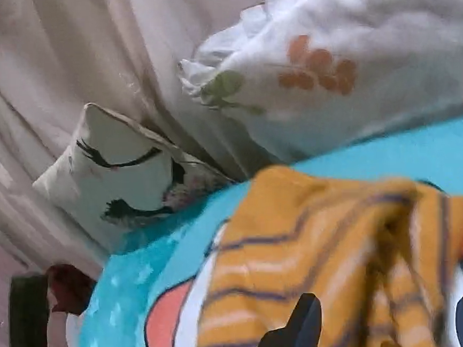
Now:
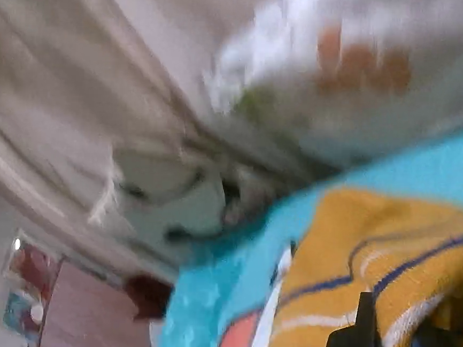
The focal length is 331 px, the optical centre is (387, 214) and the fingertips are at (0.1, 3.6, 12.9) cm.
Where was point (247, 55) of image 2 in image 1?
[227, 44]
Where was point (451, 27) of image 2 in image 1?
[392, 47]
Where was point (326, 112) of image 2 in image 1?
[281, 103]
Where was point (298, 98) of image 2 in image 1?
[261, 87]
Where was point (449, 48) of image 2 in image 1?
[387, 63]
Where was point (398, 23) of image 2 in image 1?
[353, 38]
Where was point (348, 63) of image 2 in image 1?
[310, 62]
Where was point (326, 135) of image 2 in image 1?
[275, 125]
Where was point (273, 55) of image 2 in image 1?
[249, 47]
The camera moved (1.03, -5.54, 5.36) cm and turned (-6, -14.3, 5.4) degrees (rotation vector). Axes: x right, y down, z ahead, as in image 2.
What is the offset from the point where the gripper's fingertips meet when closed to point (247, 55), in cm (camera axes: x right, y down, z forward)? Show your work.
Same point in image 1: (227, 44)
Lens distortion: too large to triangulate
Depth by eye: about 25.6 cm
Right of the camera: about -12.8 cm
Down from the camera: about -14.4 cm
From the fingertips = (right, down, depth) - fingertips = (-12.8, -14.4, 25.6) - (0.1, 3.6, 12.9) = (-12.9, -18.0, 12.7) cm
Between the fingers? no
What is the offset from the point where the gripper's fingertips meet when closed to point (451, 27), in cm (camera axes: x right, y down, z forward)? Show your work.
Same point in image 1: (392, 47)
Lens distortion: significant, but it mostly cancels in the depth
Without the rotation = (392, 47) rotated by (6, 14.3, -5.4) degrees = (460, -9)
Parallax in y = -9 - 27 = -36 px
Pixels from centre = -9 - 214 = -223 px
Depth = (focal length * move down - pixels from centre * move ahead) / parallax = (331 * (-5.54) - (-223) * 5.36) / (-36) = (-1833.74 - (-1195.28)) / (-36) = -638.46 / (-36) = 17.7 cm
Right of the camera: about 3.9 cm
Down from the camera: about -11.5 cm
From the fingertips = (right, down, depth) - fingertips = (3.9, -11.5, 17.7) - (0.1, 3.6, 12.9) = (3.8, -15.1, 4.8) cm
Between the fingers? no
